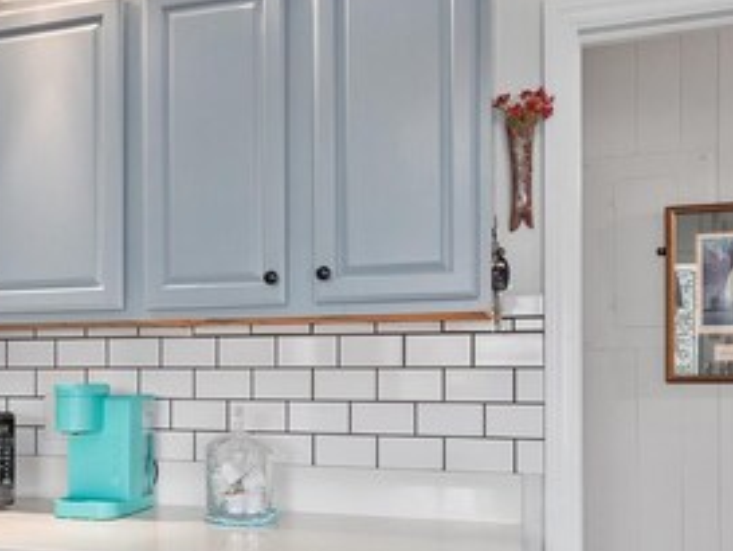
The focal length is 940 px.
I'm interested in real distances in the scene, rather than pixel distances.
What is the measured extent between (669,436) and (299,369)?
4.94ft

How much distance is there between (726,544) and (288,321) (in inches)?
72.4

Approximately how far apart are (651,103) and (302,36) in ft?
5.55

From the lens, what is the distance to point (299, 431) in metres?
2.41

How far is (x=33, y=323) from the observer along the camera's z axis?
2.23 m

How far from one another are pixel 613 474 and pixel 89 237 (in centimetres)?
203

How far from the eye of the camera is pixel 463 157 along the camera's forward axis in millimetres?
2033

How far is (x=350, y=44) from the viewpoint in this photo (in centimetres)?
211

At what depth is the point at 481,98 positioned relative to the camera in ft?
6.65

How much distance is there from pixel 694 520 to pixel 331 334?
62.7 inches

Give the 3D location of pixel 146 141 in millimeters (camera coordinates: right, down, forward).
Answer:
(-520, -313, 2174)

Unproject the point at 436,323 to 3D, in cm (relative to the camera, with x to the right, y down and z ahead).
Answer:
(16, 12, 235)

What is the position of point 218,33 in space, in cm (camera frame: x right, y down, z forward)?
(-34, -55, 216)

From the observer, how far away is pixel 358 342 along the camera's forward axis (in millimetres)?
2401

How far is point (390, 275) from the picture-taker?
204 centimetres

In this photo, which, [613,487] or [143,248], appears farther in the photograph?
[613,487]

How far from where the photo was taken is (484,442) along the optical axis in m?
2.30

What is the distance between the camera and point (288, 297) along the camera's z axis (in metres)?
2.10

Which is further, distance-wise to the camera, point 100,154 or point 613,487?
point 613,487

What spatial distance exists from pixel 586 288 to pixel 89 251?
187cm

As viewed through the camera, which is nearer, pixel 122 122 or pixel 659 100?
pixel 122 122
